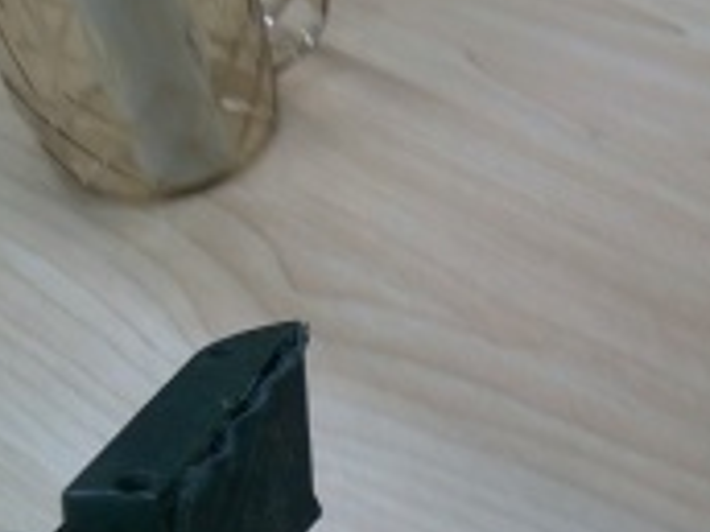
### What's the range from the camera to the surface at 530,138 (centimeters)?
about 27.2 centimeters

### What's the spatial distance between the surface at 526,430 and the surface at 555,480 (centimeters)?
about 1.4 centimeters

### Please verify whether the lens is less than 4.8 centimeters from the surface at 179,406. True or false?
false

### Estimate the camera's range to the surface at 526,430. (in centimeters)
about 20.4 centimeters

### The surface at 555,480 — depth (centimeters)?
about 19.5 centimeters

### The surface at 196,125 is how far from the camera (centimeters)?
about 26.0 centimeters

